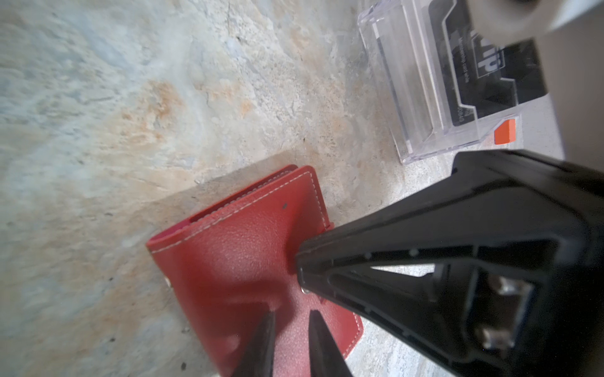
To be aimed dead at the black credit card near (519, 78), I should move in my camera view up.
The black credit card near (519, 78) is positioned to the gripper's right.
The forward distance from the fingertips along the tool axis to the black credit card near (519, 78) is 98 mm.
